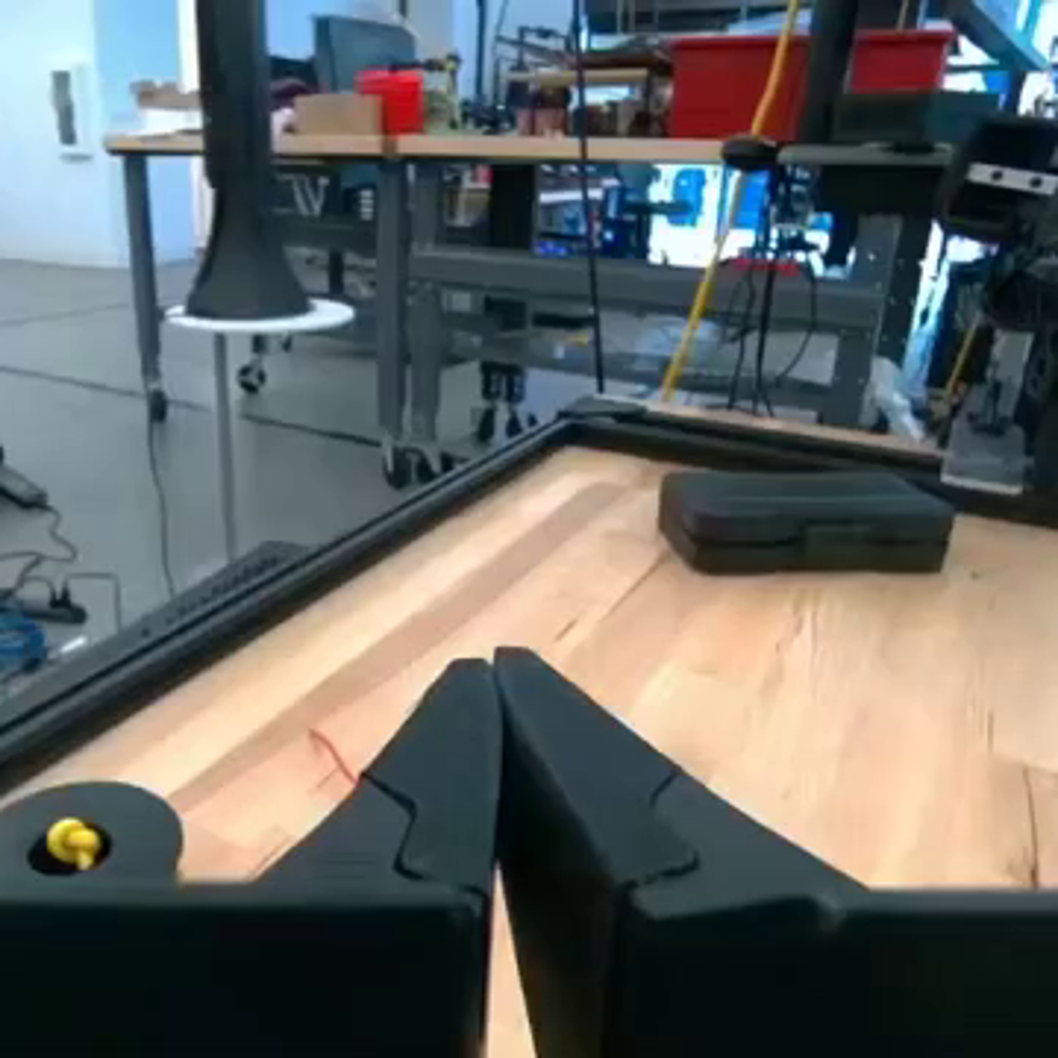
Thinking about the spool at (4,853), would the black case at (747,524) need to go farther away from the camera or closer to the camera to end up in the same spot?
closer
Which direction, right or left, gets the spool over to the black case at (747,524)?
right
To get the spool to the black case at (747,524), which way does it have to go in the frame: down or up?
up
